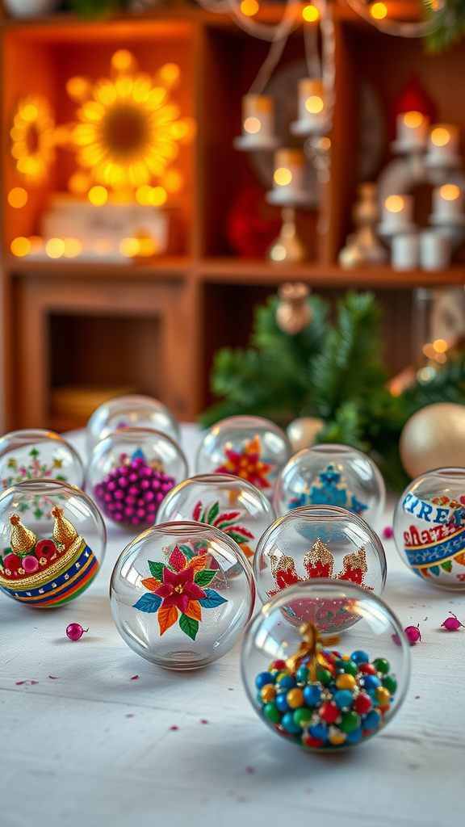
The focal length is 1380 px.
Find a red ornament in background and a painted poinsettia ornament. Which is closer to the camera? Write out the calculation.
Red ornament in background: pixel (252, 224), depth ≈ 193.9 cm
Painted poinsettia ornament: pixel (181, 594), depth ≈ 72.2 cm
Depths: 72.2 < 193.9
Answer: painted poinsettia ornament
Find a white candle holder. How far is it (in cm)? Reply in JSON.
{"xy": [289, 179], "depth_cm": 184.3}
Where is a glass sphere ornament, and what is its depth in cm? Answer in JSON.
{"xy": [325, 666], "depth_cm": 66.4}
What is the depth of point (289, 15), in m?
1.76
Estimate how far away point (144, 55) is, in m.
2.04
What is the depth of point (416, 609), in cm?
83.3
